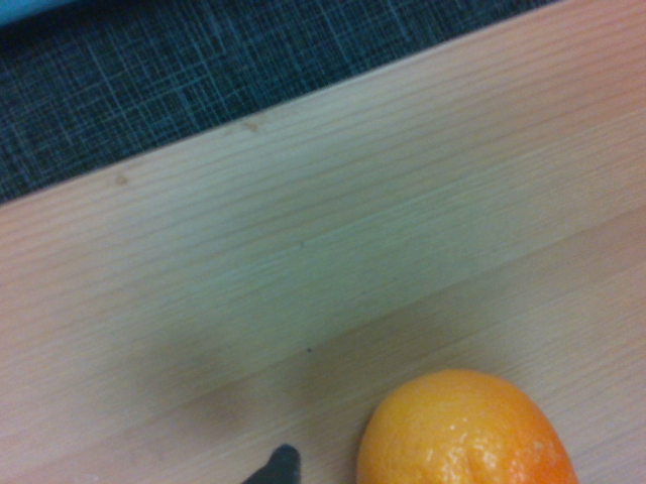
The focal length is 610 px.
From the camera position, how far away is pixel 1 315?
0.146m
